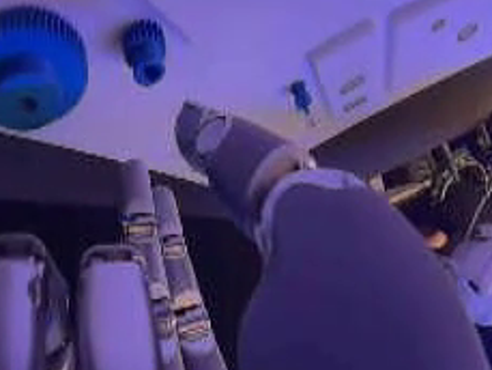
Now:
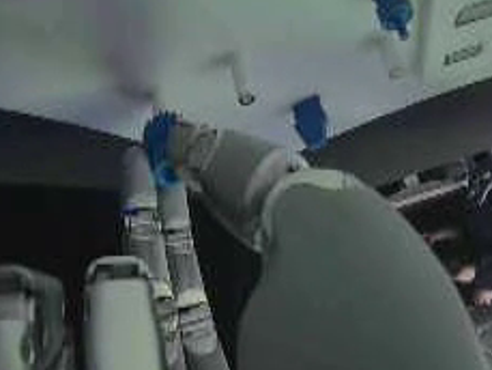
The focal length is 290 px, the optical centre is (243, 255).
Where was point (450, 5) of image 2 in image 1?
[335, 87]
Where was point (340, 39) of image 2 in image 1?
[280, 113]
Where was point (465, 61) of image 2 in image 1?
[359, 105]
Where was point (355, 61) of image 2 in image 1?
[291, 120]
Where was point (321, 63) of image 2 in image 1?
[271, 126]
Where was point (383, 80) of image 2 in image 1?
[309, 127]
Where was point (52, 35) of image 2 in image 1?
[146, 128]
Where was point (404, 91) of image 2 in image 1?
[329, 128]
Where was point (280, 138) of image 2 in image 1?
hidden
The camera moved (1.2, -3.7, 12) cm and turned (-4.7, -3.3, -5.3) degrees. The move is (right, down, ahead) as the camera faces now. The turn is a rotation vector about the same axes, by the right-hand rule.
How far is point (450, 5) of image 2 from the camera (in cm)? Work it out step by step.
In image 1: (335, 87)
Lens distortion: too large to triangulate
Depth ≈ 8.7 cm
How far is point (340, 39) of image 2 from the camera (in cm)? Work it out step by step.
In image 1: (280, 113)
Lens distortion: too large to triangulate
Depth ≈ 11.8 cm
